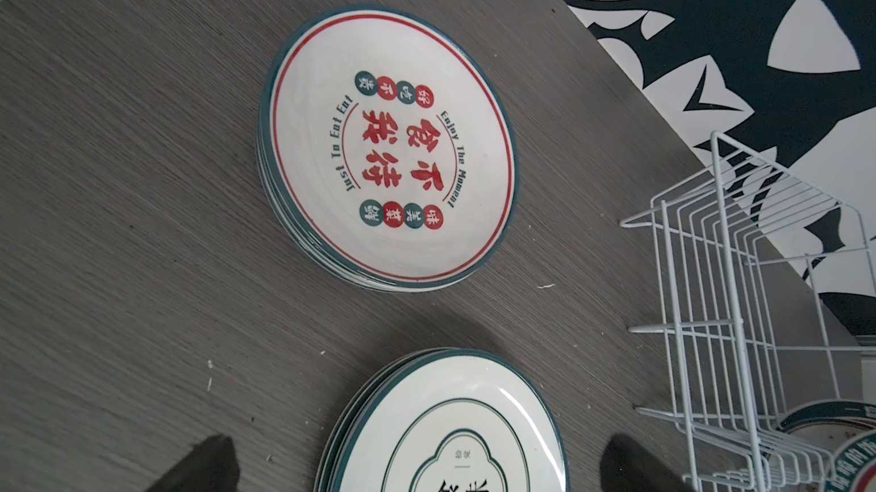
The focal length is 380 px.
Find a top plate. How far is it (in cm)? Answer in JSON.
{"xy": [383, 118], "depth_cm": 28.3}
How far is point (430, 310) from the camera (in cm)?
30.6
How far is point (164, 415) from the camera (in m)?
0.216
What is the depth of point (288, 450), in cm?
23.9
